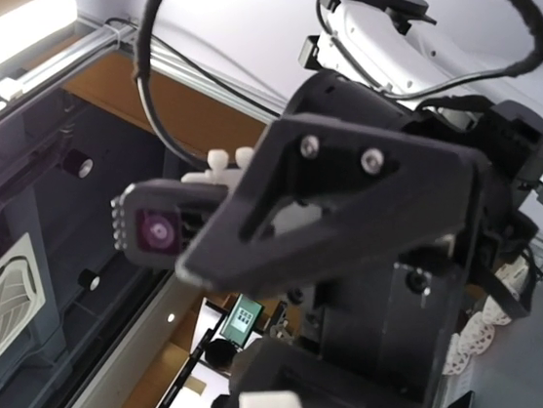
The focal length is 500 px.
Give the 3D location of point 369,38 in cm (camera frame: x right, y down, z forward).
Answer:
(7.7, -12.9, 37.4)

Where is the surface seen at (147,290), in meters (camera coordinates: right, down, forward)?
(-1.310, 0.913, 5.137)

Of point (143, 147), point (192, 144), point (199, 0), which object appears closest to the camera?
point (199, 0)

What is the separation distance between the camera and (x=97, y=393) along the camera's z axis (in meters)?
4.873

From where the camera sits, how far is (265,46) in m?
0.680

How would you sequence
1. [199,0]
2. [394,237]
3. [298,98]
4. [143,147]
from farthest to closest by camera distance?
[143,147], [199,0], [298,98], [394,237]

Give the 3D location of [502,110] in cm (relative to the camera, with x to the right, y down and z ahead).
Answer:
(12.9, -5.2, 26.1)

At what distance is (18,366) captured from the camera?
431.0 cm

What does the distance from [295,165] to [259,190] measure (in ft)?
0.077

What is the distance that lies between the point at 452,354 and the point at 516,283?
0.158 m

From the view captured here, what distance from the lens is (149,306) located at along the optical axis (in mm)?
5045

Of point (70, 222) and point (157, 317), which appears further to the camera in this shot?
point (157, 317)

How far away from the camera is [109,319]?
16.532 feet

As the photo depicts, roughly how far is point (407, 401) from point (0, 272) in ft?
12.388

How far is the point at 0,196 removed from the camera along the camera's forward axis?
10.293ft

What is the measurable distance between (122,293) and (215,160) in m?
5.128

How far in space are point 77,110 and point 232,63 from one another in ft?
10.401

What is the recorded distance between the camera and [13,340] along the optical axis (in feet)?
12.699

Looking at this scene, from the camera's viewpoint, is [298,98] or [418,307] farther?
[298,98]

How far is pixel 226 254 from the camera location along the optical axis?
10.5 cm

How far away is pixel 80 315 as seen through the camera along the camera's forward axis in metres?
4.930

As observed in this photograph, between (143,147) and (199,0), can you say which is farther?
(143,147)

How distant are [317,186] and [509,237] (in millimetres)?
138
